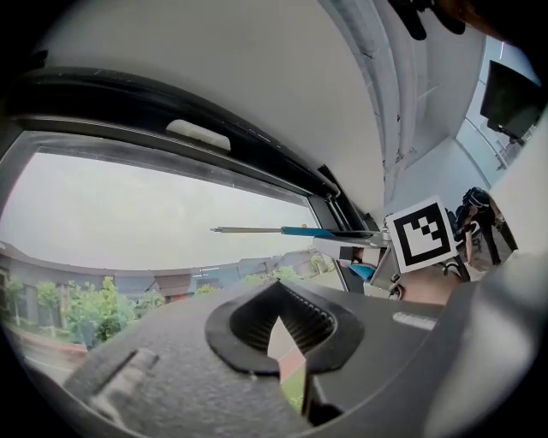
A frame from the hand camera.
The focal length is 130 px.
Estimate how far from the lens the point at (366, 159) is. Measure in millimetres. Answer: Maybe 509 mm.
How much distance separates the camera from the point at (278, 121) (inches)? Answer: Close to 11 in.
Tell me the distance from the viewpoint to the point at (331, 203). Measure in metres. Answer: Its depth is about 0.41 m.
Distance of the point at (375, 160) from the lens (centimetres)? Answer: Estimated at 53 cm.
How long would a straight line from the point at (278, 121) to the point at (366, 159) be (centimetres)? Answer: Close to 48 cm.
